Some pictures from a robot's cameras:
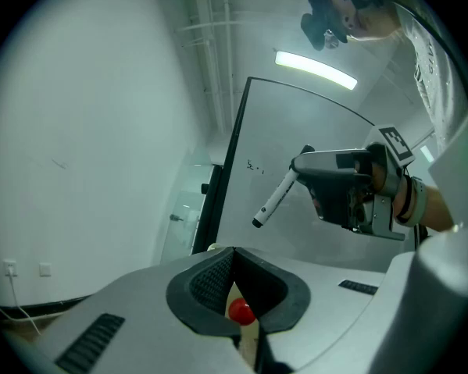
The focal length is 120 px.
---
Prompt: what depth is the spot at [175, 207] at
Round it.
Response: 204 cm

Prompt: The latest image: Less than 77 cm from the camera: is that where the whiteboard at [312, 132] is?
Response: Yes

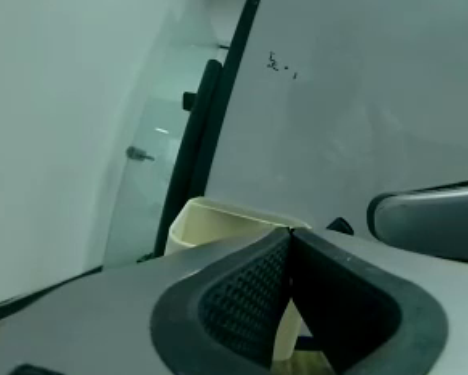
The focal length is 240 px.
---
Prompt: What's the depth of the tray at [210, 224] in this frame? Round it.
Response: 25 cm

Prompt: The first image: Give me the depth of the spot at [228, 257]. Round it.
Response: 9 cm

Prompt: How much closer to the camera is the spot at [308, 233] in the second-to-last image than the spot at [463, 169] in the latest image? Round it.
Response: 5 cm

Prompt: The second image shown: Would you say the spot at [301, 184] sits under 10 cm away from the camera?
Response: No

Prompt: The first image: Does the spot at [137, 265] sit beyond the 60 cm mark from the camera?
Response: Yes

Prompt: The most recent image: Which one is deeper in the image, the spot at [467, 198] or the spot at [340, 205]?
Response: The spot at [340, 205]

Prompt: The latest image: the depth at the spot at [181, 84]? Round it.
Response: 236 cm

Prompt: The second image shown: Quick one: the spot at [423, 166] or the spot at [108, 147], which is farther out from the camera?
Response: The spot at [108, 147]

